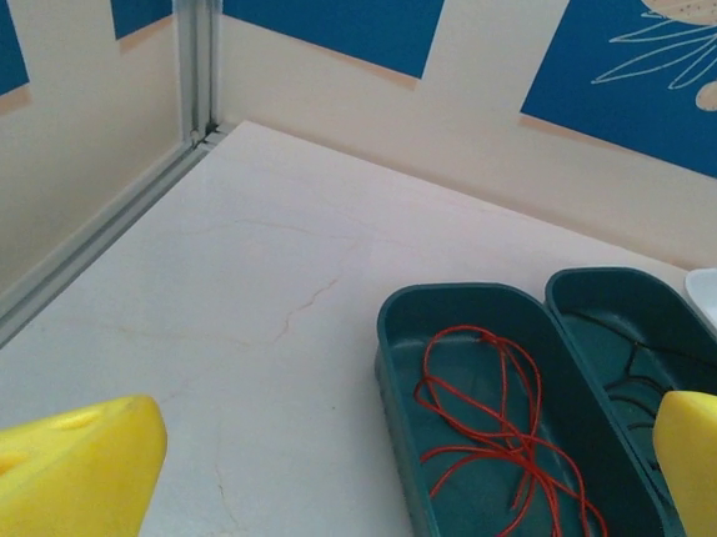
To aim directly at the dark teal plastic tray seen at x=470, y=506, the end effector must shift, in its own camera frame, down.
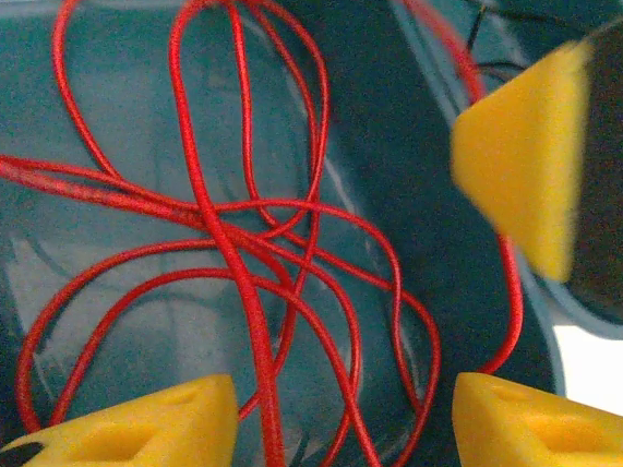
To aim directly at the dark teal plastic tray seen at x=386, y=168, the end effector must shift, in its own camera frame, up.
